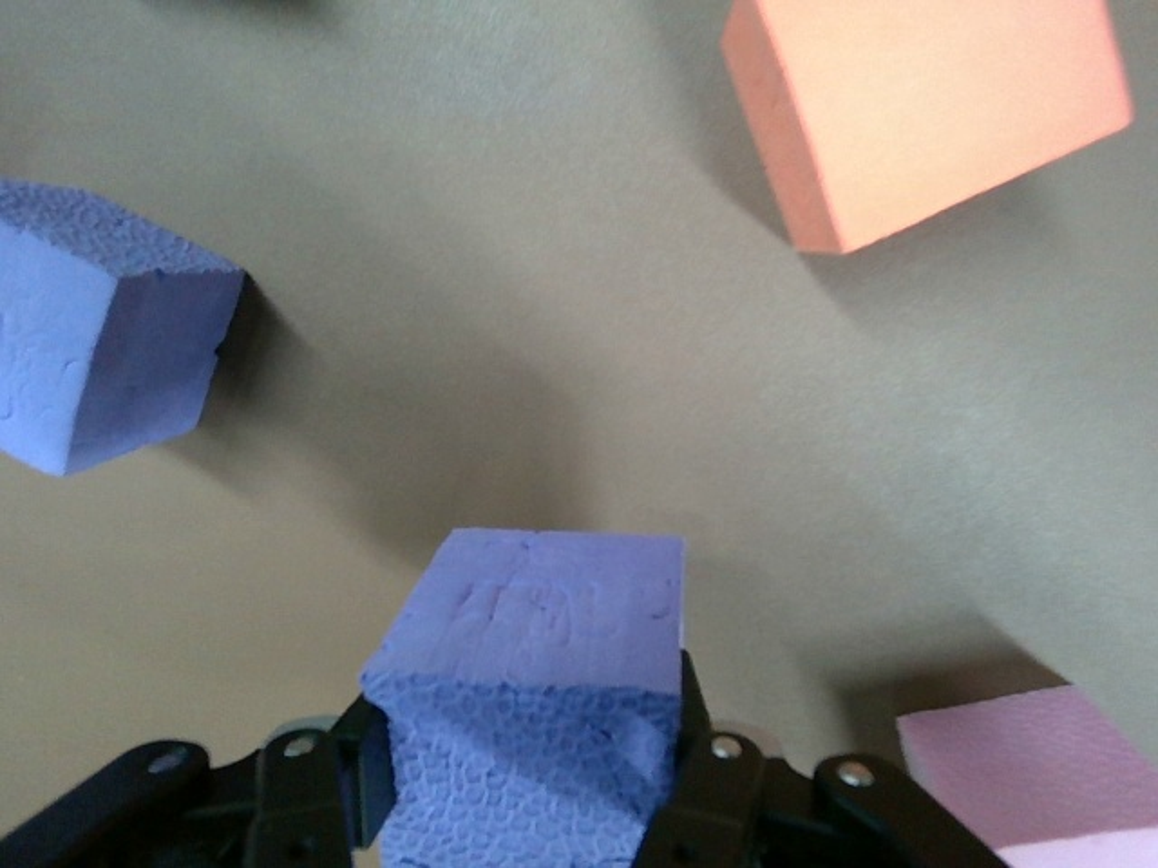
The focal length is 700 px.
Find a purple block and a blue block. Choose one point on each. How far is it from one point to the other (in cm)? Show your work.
Purple block: pixel (114, 306), depth ~ 17.3 cm
Blue block: pixel (525, 669), depth ~ 12.7 cm
Offset across the image ~ 13.0 cm
Depth offset = 17.3 - 12.7 = 4.6 cm
Straight-line distance = sqrt(offset across the image**2 + depth offset**2) = sqrt(13.0**2 + 4.6**2) = 13.8 cm
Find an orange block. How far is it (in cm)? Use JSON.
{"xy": [891, 109], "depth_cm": 14.3}
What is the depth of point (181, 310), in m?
0.20
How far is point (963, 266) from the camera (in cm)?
20.3
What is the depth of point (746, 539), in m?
0.23
